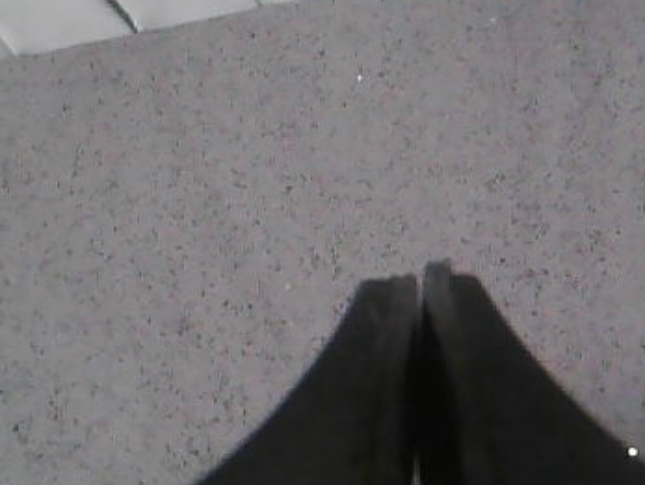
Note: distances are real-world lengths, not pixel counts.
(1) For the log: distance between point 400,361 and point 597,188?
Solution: 43.8 cm.
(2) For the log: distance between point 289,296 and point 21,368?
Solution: 15.3 cm.
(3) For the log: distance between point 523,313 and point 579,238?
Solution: 5.4 cm.
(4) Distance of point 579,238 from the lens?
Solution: 49.7 cm.
